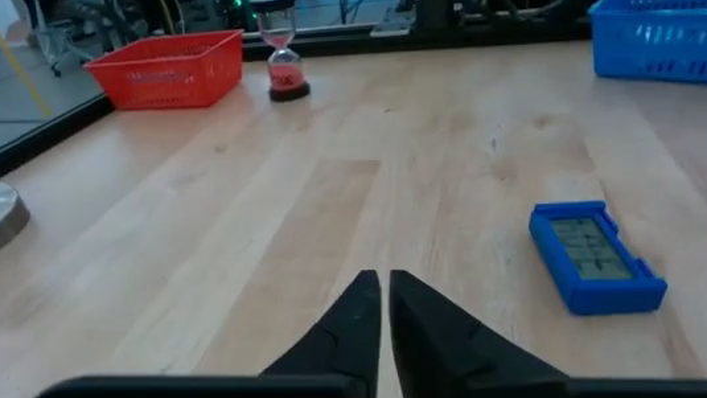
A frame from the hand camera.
Query: Along the gripper's own up/down axis, how far is the red basket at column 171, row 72 from the gripper's pointing line, in centimetres?
Result: Should be 3.9 centimetres up.
Query: my fingertips and the blue clock: how far apart, in centimetres?
Result: approx 11.9 centimetres
Query: Is the target, the red basket, left or right of where the fingers are?
Result: Left, no doubt.
Query: Along the gripper's forward direction, how far do the fingertips have left to the red basket, in centimetres?
Result: Roughly 37.3 centimetres ahead of the tips.
